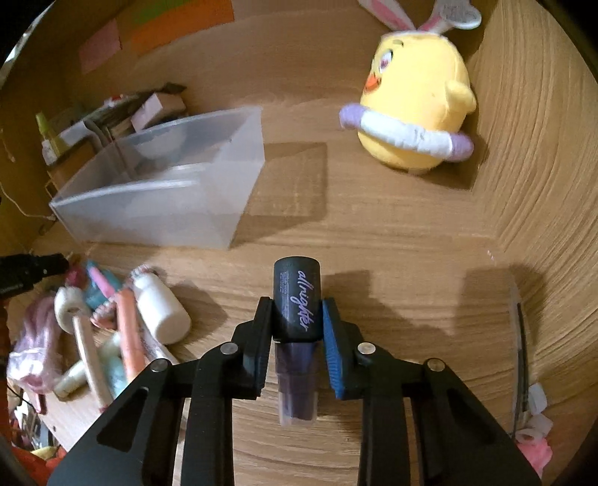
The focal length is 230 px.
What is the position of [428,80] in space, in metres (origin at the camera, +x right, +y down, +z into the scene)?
(0.123, -0.154, 0.144)

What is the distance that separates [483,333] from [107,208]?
12.97 inches

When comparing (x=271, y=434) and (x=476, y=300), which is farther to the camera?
(x=476, y=300)

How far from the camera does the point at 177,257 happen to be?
188mm

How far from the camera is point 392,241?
0.180 m

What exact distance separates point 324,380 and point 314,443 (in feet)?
0.131

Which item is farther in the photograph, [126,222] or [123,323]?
[126,222]

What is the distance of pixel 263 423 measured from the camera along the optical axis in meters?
0.101

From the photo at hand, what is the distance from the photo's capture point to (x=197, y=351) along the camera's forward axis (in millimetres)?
132

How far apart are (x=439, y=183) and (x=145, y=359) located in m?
0.330

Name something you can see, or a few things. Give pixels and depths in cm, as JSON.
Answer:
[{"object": "dark spray bottle", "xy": [297, 299], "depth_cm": 10.9}, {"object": "bin", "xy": [168, 194], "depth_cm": 14.4}]

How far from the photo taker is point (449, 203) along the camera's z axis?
0.206m

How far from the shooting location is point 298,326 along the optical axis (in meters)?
0.103

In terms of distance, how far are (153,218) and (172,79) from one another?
314 millimetres

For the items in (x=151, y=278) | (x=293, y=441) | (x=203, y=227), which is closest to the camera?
(x=293, y=441)

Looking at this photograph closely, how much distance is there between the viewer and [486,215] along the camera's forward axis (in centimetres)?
18.9

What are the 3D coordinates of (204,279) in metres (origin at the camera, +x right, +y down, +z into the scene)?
(-0.070, 0.024, 0.171)

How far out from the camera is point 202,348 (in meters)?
0.134
